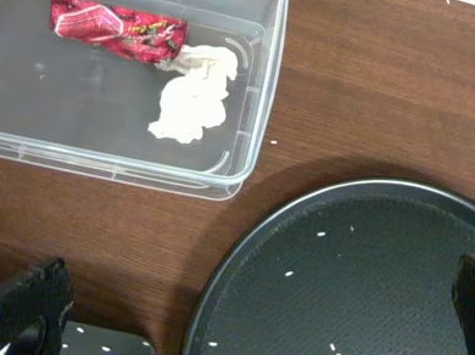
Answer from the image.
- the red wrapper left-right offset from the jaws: left by 12.1 centimetres
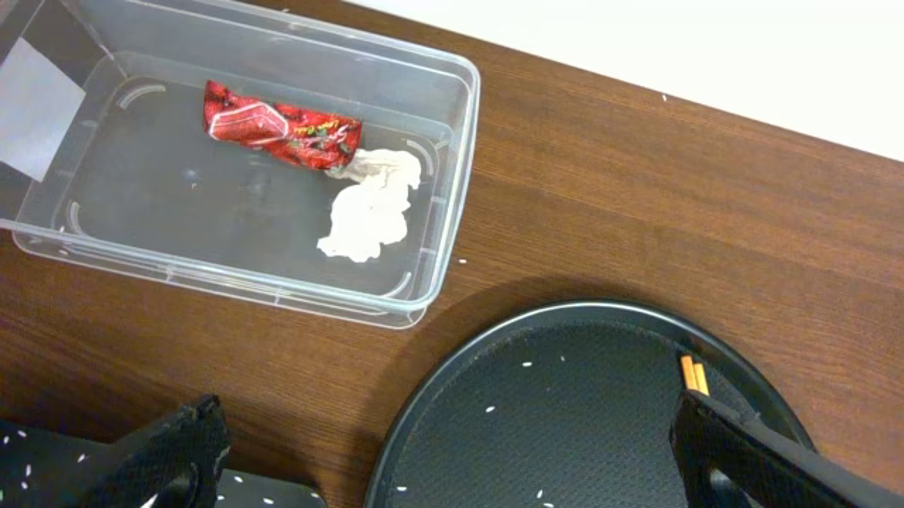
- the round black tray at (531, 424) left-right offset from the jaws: right by 6.1 centimetres
